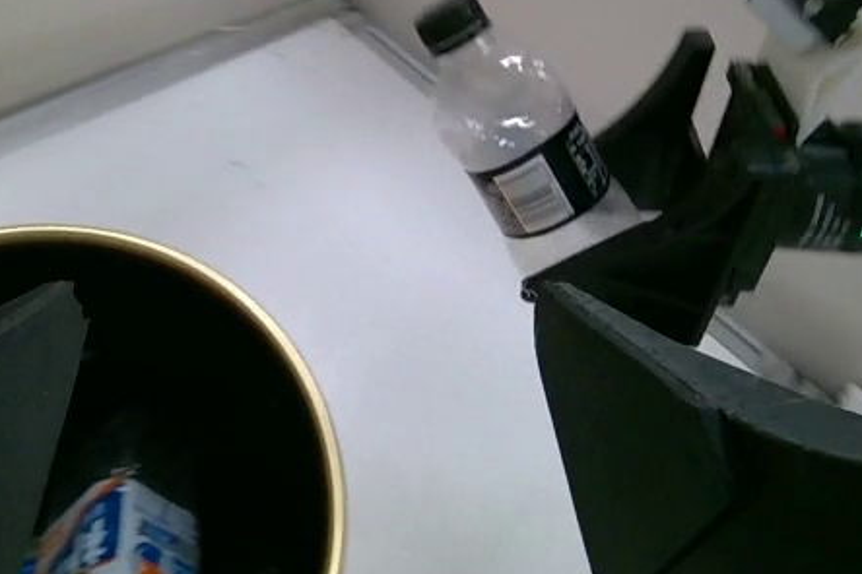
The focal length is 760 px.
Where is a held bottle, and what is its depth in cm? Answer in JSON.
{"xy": [513, 138], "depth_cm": 32.8}
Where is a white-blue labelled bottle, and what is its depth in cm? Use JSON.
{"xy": [105, 565], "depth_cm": 31.2}
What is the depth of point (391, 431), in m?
0.598
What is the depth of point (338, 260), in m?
0.690
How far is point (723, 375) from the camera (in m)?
0.094
